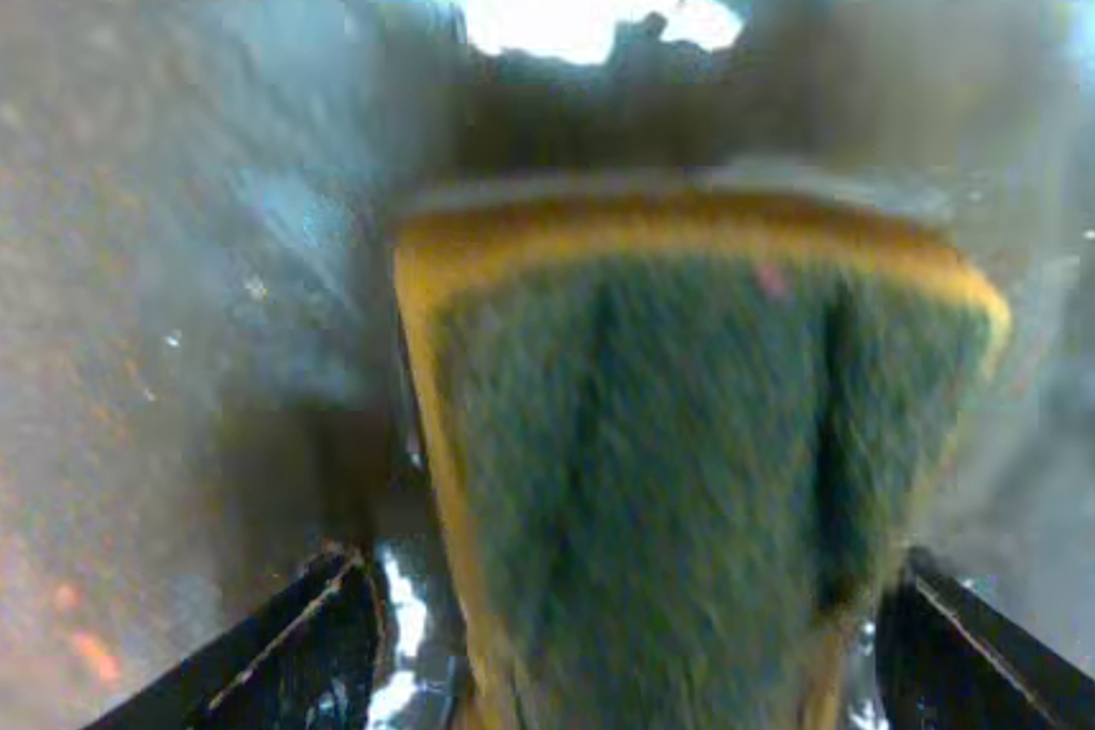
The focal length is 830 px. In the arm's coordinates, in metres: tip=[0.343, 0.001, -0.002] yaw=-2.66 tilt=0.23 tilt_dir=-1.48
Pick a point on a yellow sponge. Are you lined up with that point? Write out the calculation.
Yellow sponge: at (692, 453)
Where the gripper would land: (621, 599)
Gap right in the picture ≈ 0.005 m
Gap up in the picture ≈ 0.025 m
Picture right, in the arm's axes = (cos(yaw), sin(yaw)) = (cos(-2.66), sin(-2.66)) = (-0.886, -0.463)
Picture up, in the arm's axes = (-sin(yaw), cos(yaw)) = (0.463, -0.886)
Move = gap right × picture right + gap up × picture up = 0.005 × (-0.886, -0.463) + 0.025 × (0.463, -0.886) = (0.007, -0.024) m
New position = tip + move = (0.343, 0.001) + (0.007, -0.024) = (0.350, -0.023) m
Length of the move = √(0.007² + (-0.024)²) = 0.025 m
Lined up (within 0.02 m)? 0.025 ≥ 0.02, so no
